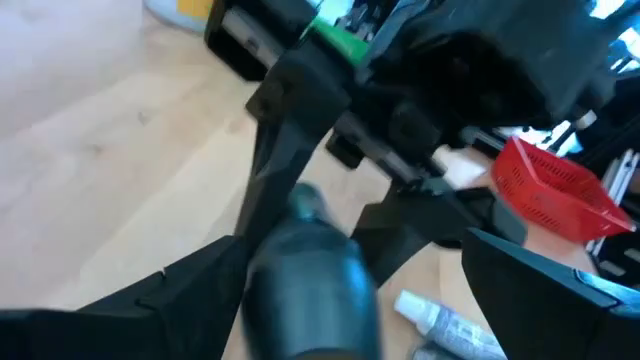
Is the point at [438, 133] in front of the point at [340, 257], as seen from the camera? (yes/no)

No

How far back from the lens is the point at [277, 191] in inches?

4.8 inches

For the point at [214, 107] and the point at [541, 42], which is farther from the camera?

The point at [214, 107]

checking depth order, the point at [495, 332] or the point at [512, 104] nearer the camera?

The point at [495, 332]

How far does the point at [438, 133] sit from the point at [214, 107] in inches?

9.5 inches

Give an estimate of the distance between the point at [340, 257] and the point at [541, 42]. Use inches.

3.5 inches

